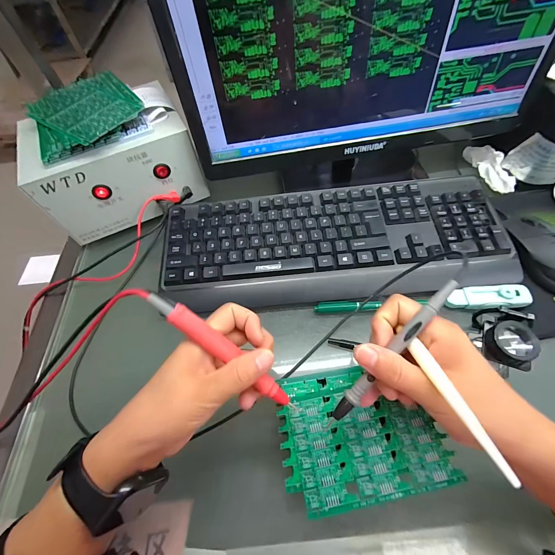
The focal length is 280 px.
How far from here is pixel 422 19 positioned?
0.292 m

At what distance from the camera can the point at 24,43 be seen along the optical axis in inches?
14.57

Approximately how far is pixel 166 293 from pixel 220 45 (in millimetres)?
278

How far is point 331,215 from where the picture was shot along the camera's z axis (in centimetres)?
37.2

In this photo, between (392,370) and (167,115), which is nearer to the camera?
(392,370)

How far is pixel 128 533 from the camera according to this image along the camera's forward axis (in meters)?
0.255

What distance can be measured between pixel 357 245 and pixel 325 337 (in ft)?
0.395

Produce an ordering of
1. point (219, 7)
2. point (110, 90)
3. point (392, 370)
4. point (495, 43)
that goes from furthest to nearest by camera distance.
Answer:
point (110, 90)
point (495, 43)
point (219, 7)
point (392, 370)

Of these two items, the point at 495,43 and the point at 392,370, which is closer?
the point at 392,370

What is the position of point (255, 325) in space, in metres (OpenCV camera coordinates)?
(-0.018, 0.038, 0.226)

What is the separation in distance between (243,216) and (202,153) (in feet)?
0.314

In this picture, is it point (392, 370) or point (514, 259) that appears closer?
point (392, 370)

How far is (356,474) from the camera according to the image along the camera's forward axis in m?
0.229

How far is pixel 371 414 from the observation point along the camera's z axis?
25.0cm

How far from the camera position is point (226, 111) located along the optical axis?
0.552m

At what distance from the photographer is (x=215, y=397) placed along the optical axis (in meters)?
0.191

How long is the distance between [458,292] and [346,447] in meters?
0.223

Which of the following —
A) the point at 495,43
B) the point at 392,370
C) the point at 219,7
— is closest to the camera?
the point at 392,370

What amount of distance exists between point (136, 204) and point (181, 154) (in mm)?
98

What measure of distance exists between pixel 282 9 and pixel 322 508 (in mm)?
443

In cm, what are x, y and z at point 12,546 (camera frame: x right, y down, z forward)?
(-17.0, 17.2, 18.0)

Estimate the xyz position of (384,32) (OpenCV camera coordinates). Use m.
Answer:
(0.112, -0.257, 0.295)

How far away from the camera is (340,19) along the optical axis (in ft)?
0.930
